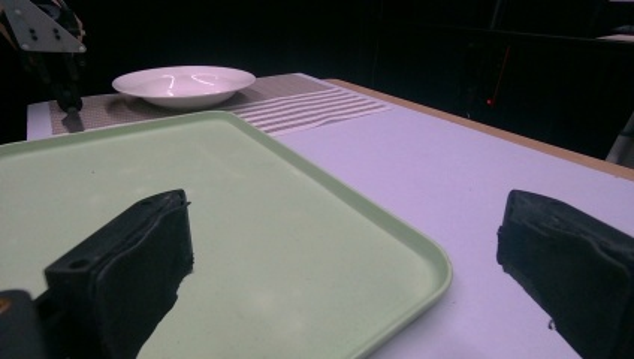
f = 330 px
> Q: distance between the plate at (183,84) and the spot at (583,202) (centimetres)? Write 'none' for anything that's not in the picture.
58.8
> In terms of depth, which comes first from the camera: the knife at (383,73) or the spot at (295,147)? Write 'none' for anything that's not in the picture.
none
